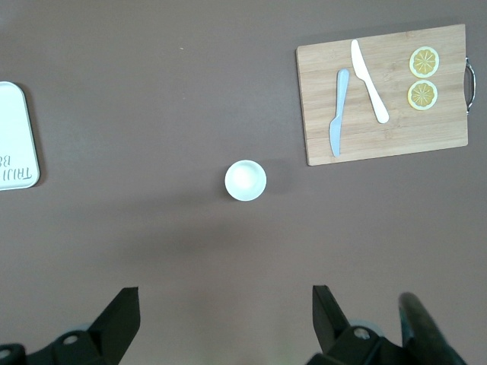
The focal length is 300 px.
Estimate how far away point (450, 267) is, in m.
0.651
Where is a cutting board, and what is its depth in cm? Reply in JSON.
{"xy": [413, 131], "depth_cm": 60.4}
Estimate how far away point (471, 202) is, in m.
0.632
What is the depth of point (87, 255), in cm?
65.0
